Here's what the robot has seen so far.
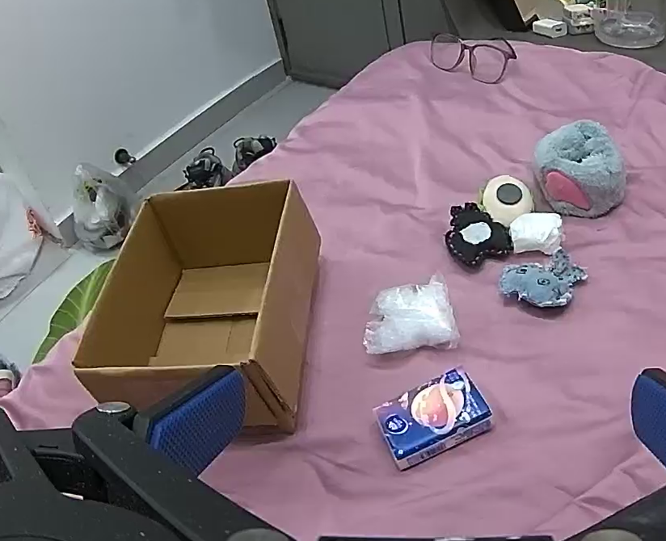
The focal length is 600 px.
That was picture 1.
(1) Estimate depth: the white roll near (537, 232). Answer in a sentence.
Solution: The range from the camera to the white roll near (537, 232) is 497 mm.
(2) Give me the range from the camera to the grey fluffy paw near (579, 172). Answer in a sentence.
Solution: The estimated depth of the grey fluffy paw near (579, 172) from the camera is 505 mm.
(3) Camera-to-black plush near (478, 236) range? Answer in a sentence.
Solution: The photo places the black plush near (478, 236) at a depth of 523 mm.
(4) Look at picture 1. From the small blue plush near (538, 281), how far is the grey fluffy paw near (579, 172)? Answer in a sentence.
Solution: Measured in 3D, the distance from the small blue plush near (538, 281) to the grey fluffy paw near (579, 172) is 123 mm.
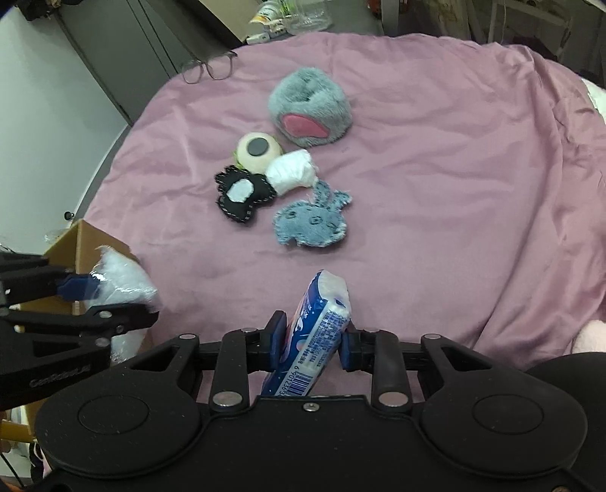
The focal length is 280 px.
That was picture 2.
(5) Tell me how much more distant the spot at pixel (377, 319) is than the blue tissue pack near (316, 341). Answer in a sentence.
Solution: From the viewpoint, the spot at pixel (377, 319) is farther than the blue tissue pack near (316, 341) by approximately 95 mm.
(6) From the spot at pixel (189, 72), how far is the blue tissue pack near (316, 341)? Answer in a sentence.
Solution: Going straight from the spot at pixel (189, 72) to the blue tissue pack near (316, 341) covers 578 mm.
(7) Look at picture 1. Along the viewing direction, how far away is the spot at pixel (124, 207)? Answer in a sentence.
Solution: The depth of the spot at pixel (124, 207) is 1466 mm.
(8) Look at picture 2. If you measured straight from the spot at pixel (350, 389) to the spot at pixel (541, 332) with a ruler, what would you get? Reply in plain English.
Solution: Straight-line distance, the spot at pixel (350, 389) to the spot at pixel (541, 332): 149 mm.
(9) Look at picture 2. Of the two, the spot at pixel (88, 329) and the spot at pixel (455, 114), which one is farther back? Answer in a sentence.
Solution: Out of the spot at pixel (88, 329) and the spot at pixel (455, 114), the one further from the camera is the spot at pixel (455, 114).
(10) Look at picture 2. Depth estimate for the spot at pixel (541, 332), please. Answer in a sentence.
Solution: The estimated depth of the spot at pixel (541, 332) from the camera is 150 mm.
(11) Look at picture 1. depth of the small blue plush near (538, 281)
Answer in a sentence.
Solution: The distance between the lens and the small blue plush near (538, 281) is 458 mm.
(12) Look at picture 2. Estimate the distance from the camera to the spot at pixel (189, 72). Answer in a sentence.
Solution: The spot at pixel (189, 72) appears at a camera distance of 449 mm.
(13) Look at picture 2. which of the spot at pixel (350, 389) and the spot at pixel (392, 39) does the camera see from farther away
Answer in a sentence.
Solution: Between the spot at pixel (350, 389) and the spot at pixel (392, 39), the object deeper in the scene is the spot at pixel (392, 39).
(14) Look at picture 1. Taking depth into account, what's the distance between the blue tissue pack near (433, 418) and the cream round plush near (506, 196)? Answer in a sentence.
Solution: The straight-line distance between the blue tissue pack near (433, 418) and the cream round plush near (506, 196) is 246 mm.
